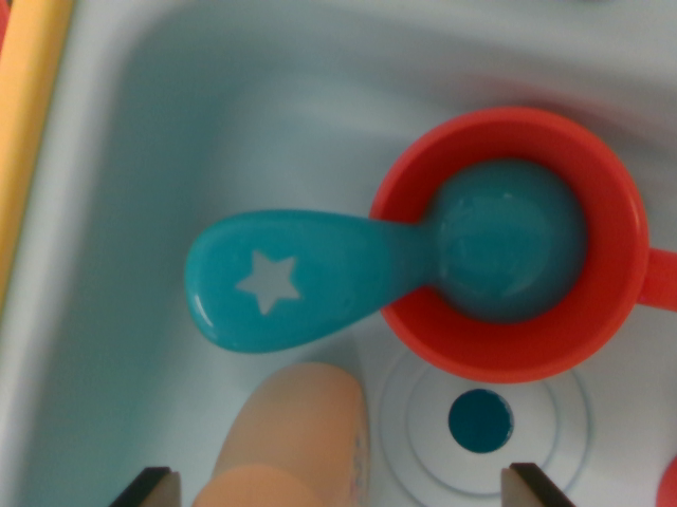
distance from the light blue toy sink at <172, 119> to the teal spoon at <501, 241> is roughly 8 centimeters
